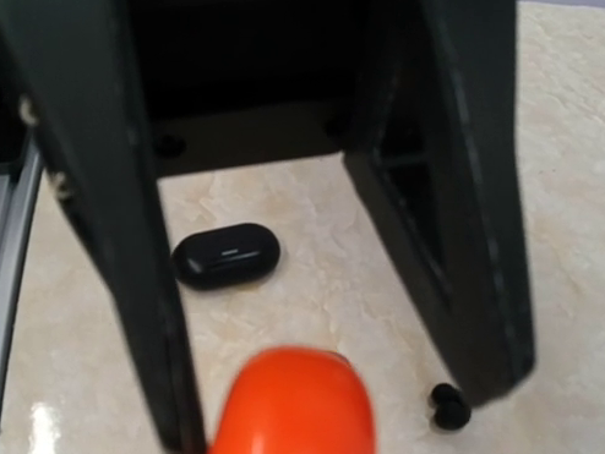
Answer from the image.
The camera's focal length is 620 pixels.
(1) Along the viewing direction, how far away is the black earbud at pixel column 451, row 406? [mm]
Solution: About 322 mm
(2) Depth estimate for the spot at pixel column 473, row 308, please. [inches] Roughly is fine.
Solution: About 4 in
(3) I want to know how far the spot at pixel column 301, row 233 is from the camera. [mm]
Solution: About 415 mm
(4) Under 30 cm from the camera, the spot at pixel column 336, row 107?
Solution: Yes
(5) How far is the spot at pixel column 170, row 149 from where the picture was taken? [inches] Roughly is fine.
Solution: About 5 in
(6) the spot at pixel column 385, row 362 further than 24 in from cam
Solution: No
